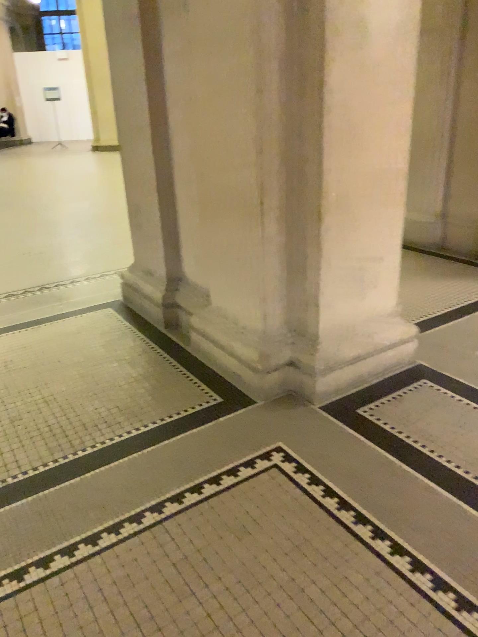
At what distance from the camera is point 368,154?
7.71ft

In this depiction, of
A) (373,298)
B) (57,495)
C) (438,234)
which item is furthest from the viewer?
(438,234)

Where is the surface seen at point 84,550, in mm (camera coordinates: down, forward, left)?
(778, 1718, 500)

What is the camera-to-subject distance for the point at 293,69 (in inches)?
84.1

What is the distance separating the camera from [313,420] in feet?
7.77

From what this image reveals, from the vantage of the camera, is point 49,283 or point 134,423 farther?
point 49,283

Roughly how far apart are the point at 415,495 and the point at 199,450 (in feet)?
2.81

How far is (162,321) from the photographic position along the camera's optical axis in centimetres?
333

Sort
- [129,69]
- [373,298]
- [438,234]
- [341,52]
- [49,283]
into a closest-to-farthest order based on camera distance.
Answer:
[341,52] < [373,298] < [129,69] < [49,283] < [438,234]

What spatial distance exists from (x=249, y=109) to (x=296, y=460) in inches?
56.9

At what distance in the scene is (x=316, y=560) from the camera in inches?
64.8

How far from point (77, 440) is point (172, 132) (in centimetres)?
174

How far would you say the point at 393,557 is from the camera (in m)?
1.65

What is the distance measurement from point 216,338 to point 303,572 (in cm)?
139

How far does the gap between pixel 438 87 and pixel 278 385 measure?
10.5ft

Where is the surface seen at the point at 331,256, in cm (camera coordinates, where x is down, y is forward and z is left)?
(-25, 241, -43)

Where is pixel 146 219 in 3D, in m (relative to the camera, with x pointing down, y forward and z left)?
(-0.58, 3.30, 0.57)

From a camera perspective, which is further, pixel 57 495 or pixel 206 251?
pixel 206 251

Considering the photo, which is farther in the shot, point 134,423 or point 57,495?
point 134,423

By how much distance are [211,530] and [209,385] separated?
98 cm

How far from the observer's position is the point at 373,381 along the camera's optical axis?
2656 millimetres

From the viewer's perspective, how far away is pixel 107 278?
439cm

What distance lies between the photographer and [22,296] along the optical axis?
4.03 m
